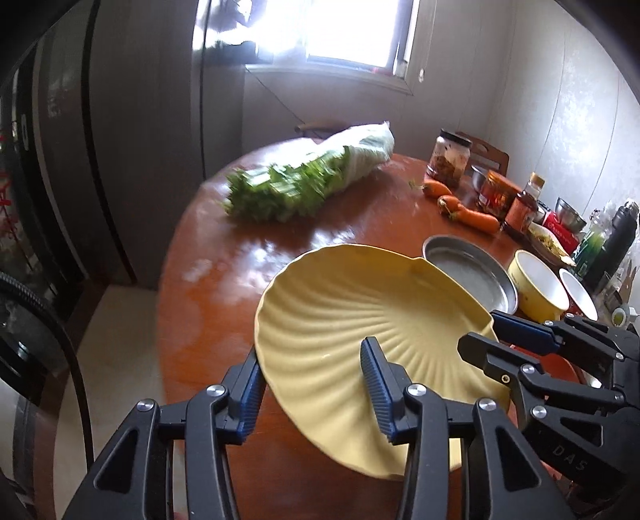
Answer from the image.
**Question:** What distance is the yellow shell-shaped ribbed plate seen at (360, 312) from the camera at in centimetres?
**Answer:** 15.8cm

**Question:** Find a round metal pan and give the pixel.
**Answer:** (470, 274)

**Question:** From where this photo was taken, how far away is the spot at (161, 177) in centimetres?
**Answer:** 67.2cm

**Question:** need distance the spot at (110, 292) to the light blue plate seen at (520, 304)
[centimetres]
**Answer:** This image doesn't seem to have a light blue plate in it.

